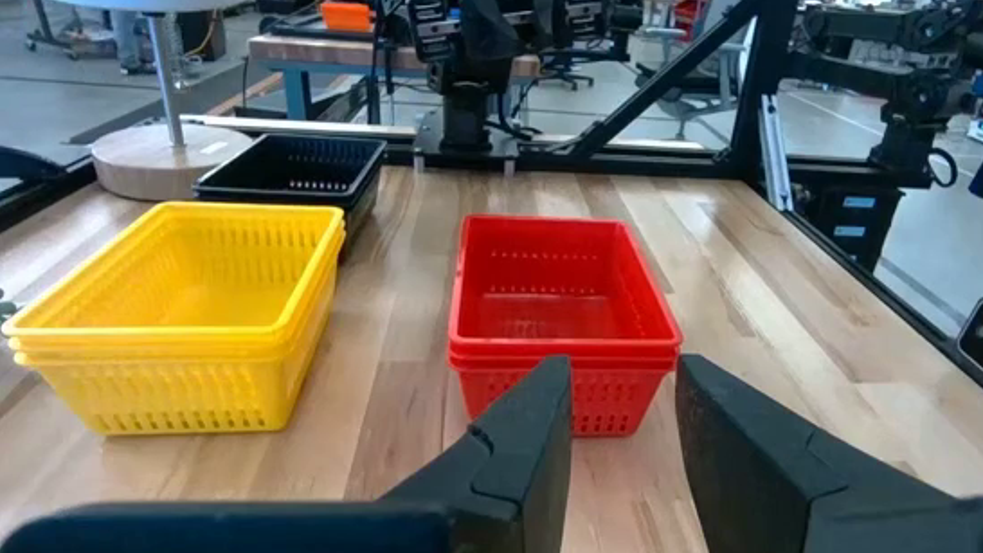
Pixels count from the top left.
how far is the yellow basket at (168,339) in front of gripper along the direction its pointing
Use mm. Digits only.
135
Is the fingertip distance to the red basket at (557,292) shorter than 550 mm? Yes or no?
Yes
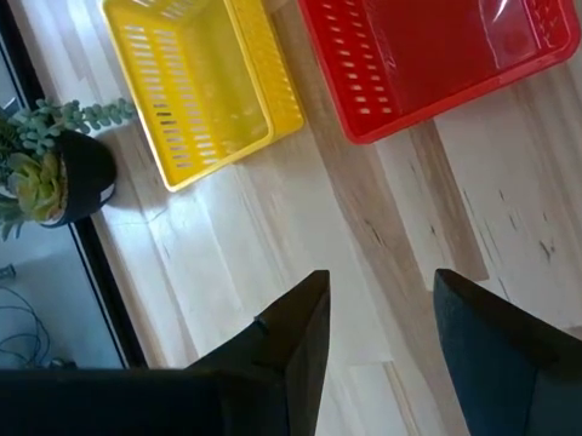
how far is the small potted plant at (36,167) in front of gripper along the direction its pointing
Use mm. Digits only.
247
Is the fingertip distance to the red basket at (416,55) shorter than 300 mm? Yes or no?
Yes
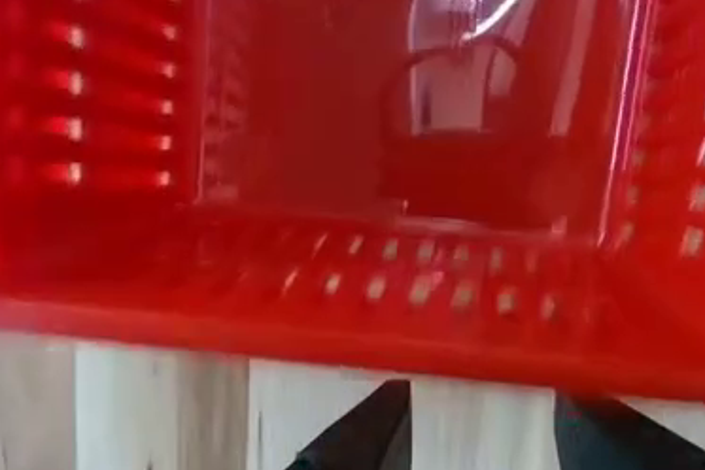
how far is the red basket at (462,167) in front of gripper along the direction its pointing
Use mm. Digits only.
47
